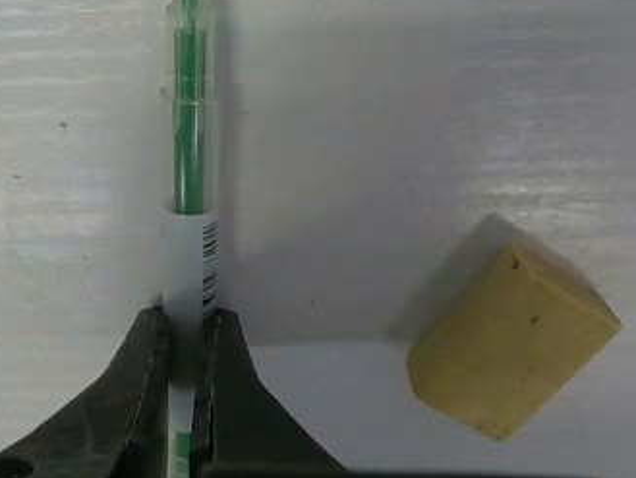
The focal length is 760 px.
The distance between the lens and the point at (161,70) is 124 millimeters.
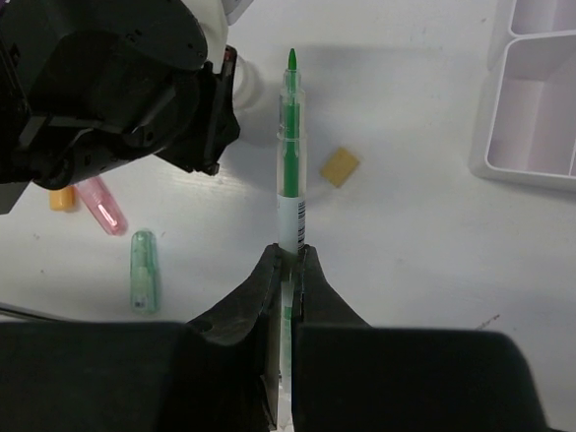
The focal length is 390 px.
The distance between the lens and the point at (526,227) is 319 millimeters.
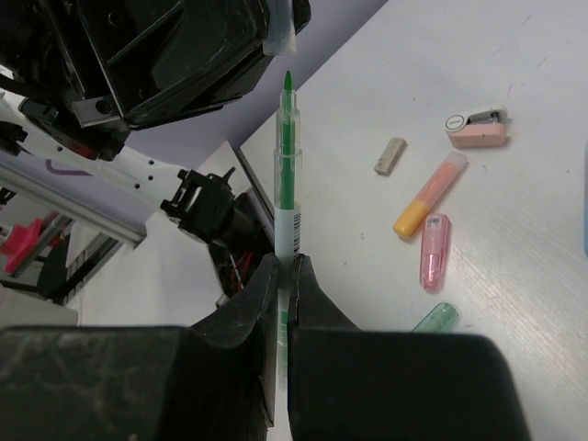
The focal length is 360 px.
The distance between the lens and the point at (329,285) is 450 millimeters.
